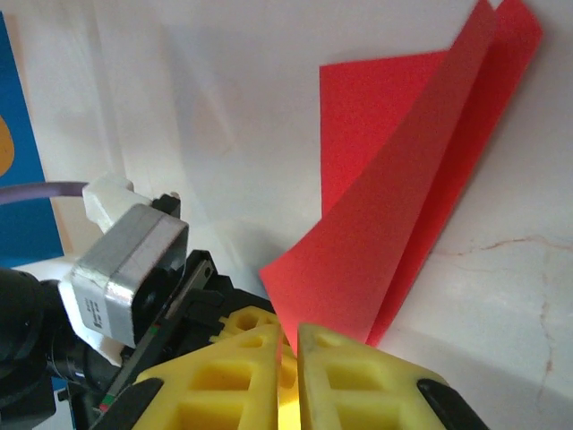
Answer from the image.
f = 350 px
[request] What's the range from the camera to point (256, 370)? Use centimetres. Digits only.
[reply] 6.7
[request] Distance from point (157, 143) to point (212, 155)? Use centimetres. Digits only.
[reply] 16.9
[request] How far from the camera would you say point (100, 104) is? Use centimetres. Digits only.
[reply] 63.9
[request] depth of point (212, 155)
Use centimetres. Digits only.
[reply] 26.6
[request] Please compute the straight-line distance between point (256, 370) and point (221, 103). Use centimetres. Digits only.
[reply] 19.9
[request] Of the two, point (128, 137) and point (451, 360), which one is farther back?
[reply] point (128, 137)
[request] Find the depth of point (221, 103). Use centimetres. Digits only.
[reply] 23.3
